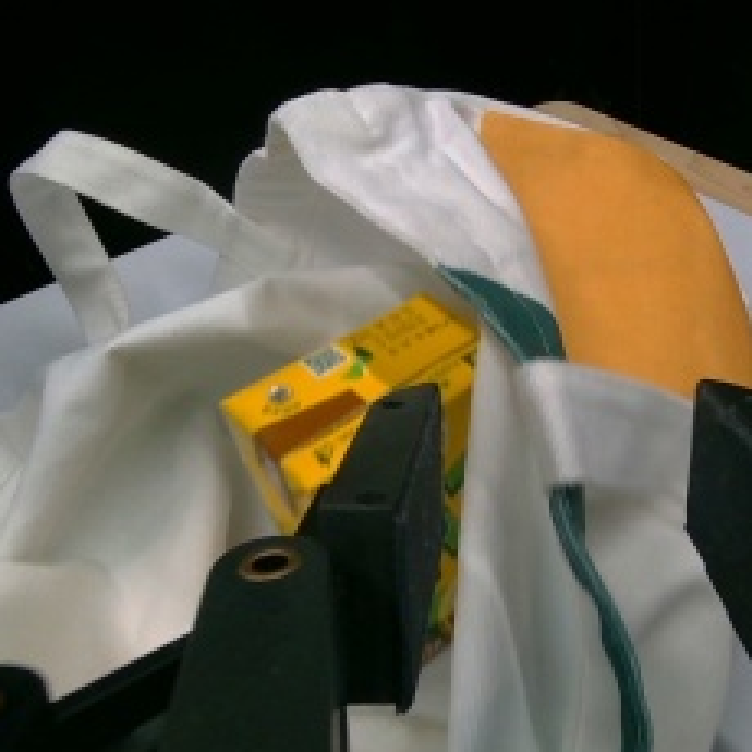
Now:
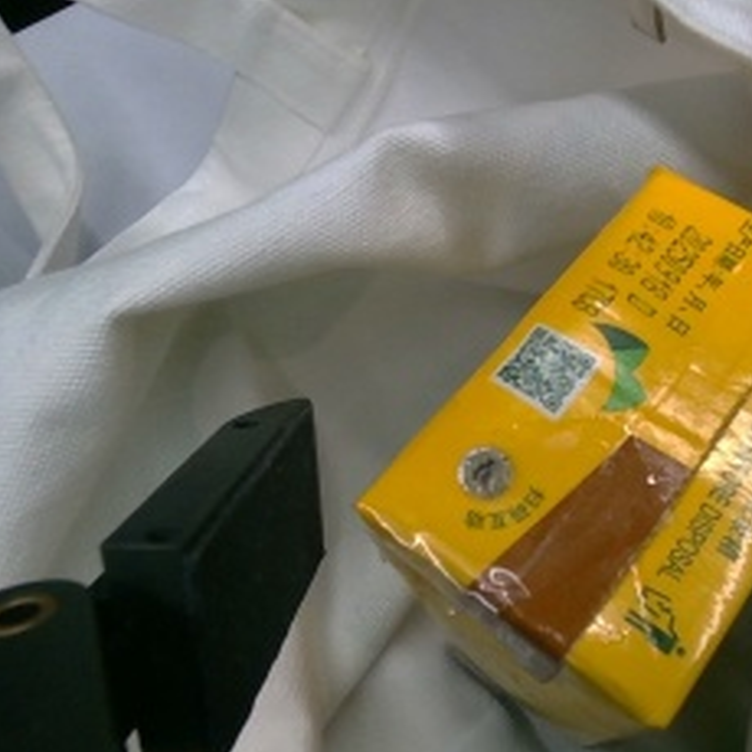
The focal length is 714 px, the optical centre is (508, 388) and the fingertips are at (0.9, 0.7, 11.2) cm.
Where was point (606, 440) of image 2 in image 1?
[339, 388]
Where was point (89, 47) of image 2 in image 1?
[155, 267]
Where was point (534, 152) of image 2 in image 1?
[351, 287]
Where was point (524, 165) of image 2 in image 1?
[345, 292]
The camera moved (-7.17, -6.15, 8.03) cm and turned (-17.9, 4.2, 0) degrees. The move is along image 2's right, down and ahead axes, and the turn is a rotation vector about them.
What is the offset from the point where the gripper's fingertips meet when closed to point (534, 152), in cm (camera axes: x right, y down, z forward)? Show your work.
Match in image 1: (351, 287)
Lens distortion: small
With the camera's turn undone = (351, 287) rotated by (17.9, -4.2, 0) degrees = (275, 36)
Parallax in x = 275 - 534 = -259 px
Pixels from centre = 275 - 508 = -233 px
Depth = (focal length * move right - pixels from centre * move ahead) / parallax = (714 * (-7.17) - (-233) * 8.03) / (-259) = (-5119.38 - (-1870.99)) / (-259) = -3248.39 / (-259) = 12.5 cm
Right of the camera = (x - centre x) * depth / focal length = (534 - 508) * 12.5 / 714 = 0.5 cm
Down from the camera = (y - centre y) * depth / focal length = (152 - 388) * 12.5 / 714 = -4.1 cm
Offset = (right, down, depth) - fingertips = (0.5, -4.1, 12.5) - (0.9, 0.7, 11.2) = (-0.4, -4.8, 1.3) cm
Between the fingers? no
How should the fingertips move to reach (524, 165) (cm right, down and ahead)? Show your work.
Match in image 1: (345, 292)
Lens distortion: small
With the camera's turn undone = (345, 292) rotated by (17.9, -4.2, 0) degrees = (269, 42)
Parallax in x = 269 - 524 = -255 px
Pixels from centre = 269 - 508 = -239 px
Depth = (focal length * move right - pixels from centre * move ahead) / parallax = (714 * (-7.17) - (-239) * 8.03) / (-255) = (-5119.38 - (-1919.17)) / (-255) = -3200.21 / (-255) = 12.5 cm
Right of the camera = (x - centre x) * depth / focal length = (524 - 508) * 12.5 / 714 = 0.3 cm
Down from the camera = (y - centre y) * depth / focal length = (165 - 388) * 12.5 / 714 = -3.9 cm
Offset = (right, down, depth) - fingertips = (0.3, -3.9, 12.5) - (0.9, 0.7, 11.2) = (-0.6, -4.6, 1.3) cm
Between the fingers? no
